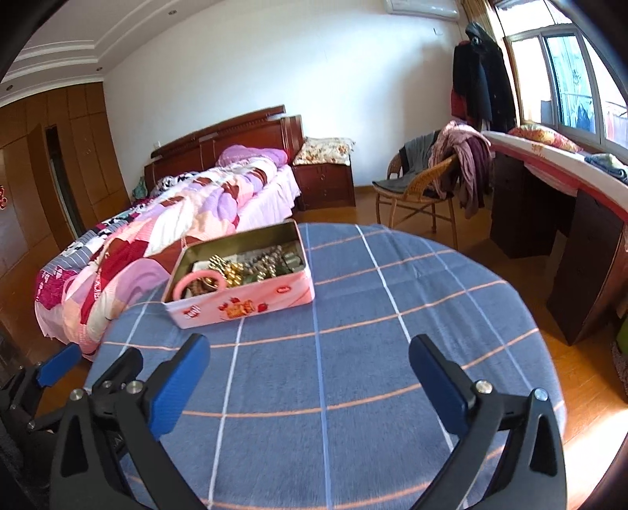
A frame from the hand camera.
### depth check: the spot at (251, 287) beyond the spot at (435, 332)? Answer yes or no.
yes

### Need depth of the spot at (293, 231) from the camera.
40.5 cm

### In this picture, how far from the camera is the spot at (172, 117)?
215.9 cm

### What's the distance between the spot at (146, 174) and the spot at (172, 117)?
78.9 cm

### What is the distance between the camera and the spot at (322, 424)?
16.6 cm

